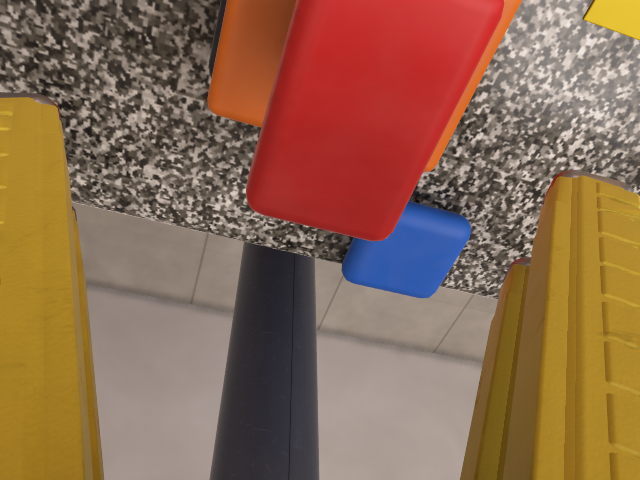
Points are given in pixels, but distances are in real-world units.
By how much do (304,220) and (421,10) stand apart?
0.083 m

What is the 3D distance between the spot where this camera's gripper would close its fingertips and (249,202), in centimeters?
5.6

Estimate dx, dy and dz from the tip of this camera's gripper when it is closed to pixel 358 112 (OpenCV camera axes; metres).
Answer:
(0.016, -0.031, 0.026)

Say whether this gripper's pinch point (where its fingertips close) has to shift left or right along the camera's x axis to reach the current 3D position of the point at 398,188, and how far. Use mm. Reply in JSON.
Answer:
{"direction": "right", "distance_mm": 32}

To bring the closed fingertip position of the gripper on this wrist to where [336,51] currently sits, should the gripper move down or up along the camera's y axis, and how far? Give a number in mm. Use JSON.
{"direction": "up", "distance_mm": 46}

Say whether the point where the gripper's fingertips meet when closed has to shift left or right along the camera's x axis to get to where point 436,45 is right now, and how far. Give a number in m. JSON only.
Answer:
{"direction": "right", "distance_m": 0.038}

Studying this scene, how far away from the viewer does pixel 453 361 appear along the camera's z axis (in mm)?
1978

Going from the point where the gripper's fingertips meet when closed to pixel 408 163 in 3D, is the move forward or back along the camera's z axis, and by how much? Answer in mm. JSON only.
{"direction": "forward", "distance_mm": 38}

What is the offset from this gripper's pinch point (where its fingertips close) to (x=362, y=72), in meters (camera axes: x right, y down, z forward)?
(0.017, -0.041, 0.018)

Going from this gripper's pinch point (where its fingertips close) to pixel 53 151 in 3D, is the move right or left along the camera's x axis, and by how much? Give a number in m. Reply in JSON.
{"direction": "left", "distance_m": 0.051}

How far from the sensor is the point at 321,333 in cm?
187.9

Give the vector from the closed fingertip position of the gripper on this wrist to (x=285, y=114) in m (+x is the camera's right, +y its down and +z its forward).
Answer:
(-0.008, -0.030, 0.027)

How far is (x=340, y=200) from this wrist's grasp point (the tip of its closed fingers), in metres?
0.049

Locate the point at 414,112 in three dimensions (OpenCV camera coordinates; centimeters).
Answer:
(3.1, -4.1, 17.3)

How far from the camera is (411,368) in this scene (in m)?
1.884

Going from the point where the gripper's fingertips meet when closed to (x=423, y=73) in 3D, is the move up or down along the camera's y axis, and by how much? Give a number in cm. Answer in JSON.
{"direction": "up", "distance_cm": 4.1}

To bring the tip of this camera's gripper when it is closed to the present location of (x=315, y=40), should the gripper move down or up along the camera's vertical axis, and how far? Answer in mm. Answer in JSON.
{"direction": "up", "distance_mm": 49}

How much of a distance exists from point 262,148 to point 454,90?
0.217 feet

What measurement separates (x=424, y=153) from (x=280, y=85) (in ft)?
0.177

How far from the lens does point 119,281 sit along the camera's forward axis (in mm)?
1725
